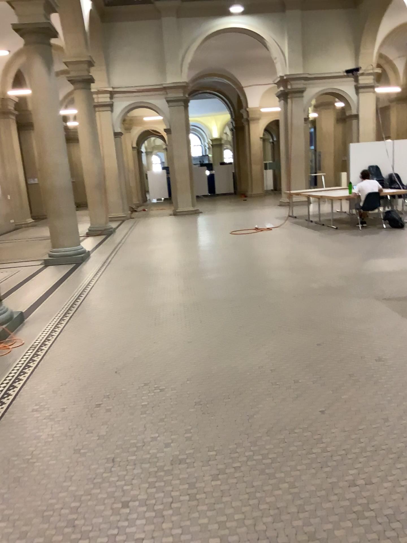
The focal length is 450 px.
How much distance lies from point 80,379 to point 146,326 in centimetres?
114

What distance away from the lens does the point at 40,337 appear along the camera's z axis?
4.39 m

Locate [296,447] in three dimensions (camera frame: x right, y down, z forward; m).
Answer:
(0.50, 0.97, 2.39)

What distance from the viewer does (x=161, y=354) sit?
3.77 metres

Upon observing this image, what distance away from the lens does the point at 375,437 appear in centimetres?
243

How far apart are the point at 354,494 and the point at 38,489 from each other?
1505 millimetres

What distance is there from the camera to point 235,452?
2.40m

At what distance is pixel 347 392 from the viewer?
2910mm

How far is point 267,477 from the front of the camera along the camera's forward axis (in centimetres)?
219

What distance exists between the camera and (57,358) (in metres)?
3.85

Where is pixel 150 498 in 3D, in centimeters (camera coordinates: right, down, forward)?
(-24, 109, 211)

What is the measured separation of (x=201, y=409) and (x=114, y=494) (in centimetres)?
84

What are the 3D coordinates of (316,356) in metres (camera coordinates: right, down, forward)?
(0.88, 0.71, 3.51)

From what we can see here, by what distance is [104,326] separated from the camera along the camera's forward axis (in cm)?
455

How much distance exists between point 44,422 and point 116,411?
1.48ft

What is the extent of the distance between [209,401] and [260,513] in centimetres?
102

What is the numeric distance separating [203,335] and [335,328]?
1.18m

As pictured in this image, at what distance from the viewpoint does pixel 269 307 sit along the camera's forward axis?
4.75 metres
